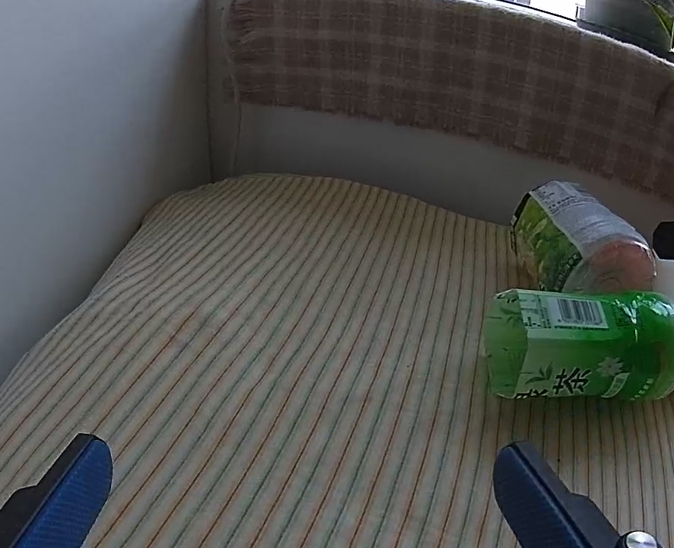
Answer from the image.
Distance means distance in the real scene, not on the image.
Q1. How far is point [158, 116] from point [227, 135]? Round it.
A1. 11 cm.

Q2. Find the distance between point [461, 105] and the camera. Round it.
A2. 42 cm.

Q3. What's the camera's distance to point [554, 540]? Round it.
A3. 7 cm.

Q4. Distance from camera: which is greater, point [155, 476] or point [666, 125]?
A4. Point [666, 125].

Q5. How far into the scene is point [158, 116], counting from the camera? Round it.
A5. 40 cm.

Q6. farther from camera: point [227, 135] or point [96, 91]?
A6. Point [227, 135].

